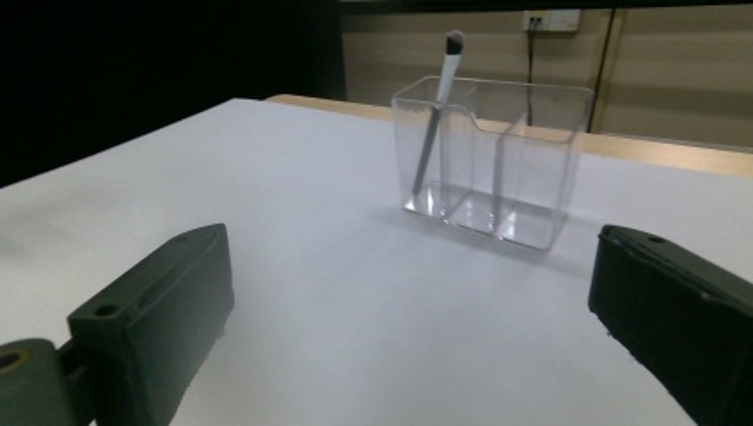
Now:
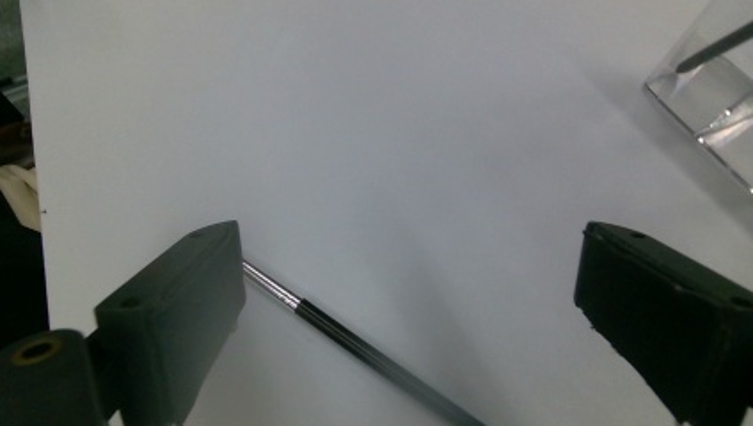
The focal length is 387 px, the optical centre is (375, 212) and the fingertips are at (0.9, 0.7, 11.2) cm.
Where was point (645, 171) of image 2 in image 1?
[426, 248]
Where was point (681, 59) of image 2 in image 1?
[410, 187]
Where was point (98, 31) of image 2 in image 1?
out of view
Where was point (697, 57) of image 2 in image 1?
[416, 182]
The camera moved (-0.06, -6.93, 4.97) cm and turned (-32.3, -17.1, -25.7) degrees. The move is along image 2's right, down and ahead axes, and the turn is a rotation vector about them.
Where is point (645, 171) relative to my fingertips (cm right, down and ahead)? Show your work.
Match in image 1: (426, 248)
Lens distortion: small
With the camera's turn undone = (426, 248) rotated by (32.3, 17.1, 25.7) degrees = (593, 69)
Disparity in y = 69 - 171 = -102 px
Pixels from centre = 69 - 212 = -143 px
Depth = (focal length · move down - pixels from centre · move ahead) / disparity = (387 · (-6.93) - (-143) · 4.97) / (-102) = (-2681.91 - (-710.71)) / (-102) = -1971.2 / (-102) = 19.3 cm
Right of the camera = (x - centre x) · depth / focal length = (645 - 375) · 19.3 / 387 = 13.5 cm
Down from the camera = (y - centre y) · depth / focal length = (171 - 212) · 19.3 / 387 = -2.0 cm
From the fingertips = (right, down, depth) - fingertips = (13.5, -2.0, 19.3) - (0.9, 0.7, 11.2) = (12.6, -2.7, 8.1) cm
Between the fingers? no
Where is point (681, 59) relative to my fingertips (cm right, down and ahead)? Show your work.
Match in image 1: (410, 187)
Lens distortion: small
With the camera's turn undone = (410, 187) rotated by (32.3, 17.1, 25.7) degrees = (625, -18)
Disparity in y = -18 - 59 = -77 px
Pixels from centre = -18 - 212 = -230 px
Depth = (focal length · move down - pixels from centre · move ahead) / disparity = (387 · (-6.93) - (-230) · 4.97) / (-77) = (-2681.91 - (-1143.1)) / (-77) = -1538.81 / (-77) = 20.0 cm
Right of the camera = (x - centre x) · depth / focal length = (681 - 375) · 20.0 / 387 = 15.8 cm
Down from the camera = (y - centre y) · depth / focal length = (59 - 212) · 20.0 / 387 = -7.9 cm
From the fingertips = (right, down, depth) - fingertips = (15.8, -7.9, 20.0) - (0.9, 0.7, 11.2) = (14.9, -8.6, 8.8) cm
Between the fingers? no
